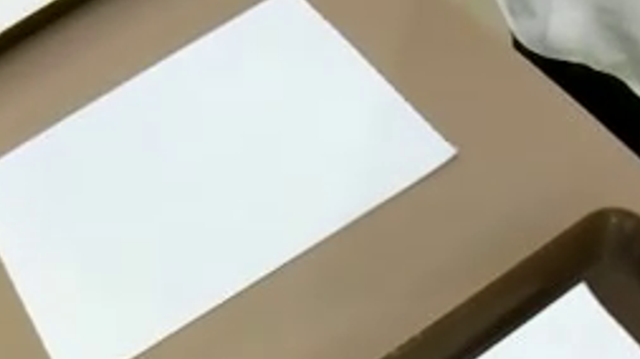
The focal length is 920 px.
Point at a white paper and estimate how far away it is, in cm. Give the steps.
Position in the image: (239, 150)
Edge pixels: (17, 288), (373, 71)
Apparent span = √((373 - 17)² + (288 - 71)²) = 417 px
Actual span ≈ 29.2 cm
Distance from the camera = focal length · actual span / apparent span = 920 · 29.2 / 417 = 64.4 cm
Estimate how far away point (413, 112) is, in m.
0.61
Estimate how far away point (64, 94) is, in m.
0.69
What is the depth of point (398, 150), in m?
0.60
